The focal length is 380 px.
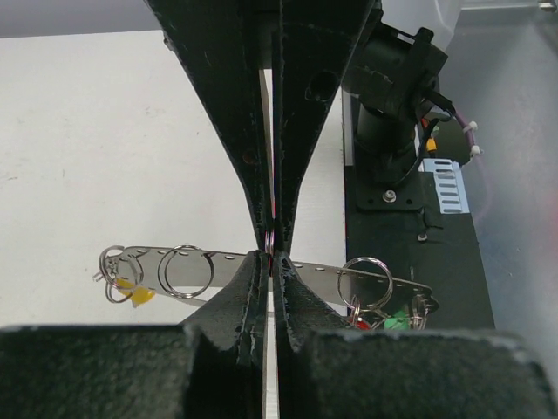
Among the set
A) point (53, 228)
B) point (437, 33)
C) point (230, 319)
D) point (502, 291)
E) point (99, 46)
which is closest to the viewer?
point (230, 319)

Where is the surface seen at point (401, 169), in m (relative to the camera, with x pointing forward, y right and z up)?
(0.416, 0.134, 0.043)

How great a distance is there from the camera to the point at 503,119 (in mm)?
457

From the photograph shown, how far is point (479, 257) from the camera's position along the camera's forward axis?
0.37 m

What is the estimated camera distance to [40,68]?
0.58m

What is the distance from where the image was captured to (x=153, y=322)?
359mm

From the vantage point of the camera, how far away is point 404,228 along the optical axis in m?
0.39

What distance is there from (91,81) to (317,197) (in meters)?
0.39

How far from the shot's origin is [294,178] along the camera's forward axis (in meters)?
0.13

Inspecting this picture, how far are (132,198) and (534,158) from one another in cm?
46.1

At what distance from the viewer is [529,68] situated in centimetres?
49.6

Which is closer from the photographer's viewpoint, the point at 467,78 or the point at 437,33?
the point at 437,33

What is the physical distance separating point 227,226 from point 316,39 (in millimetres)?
325

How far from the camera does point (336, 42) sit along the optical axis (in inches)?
3.70

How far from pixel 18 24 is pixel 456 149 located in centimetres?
77.3

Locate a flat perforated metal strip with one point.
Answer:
(227, 264)

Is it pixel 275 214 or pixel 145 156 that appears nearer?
pixel 275 214

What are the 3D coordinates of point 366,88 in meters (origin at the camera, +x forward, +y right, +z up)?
(0.342, 0.079, 0.109)
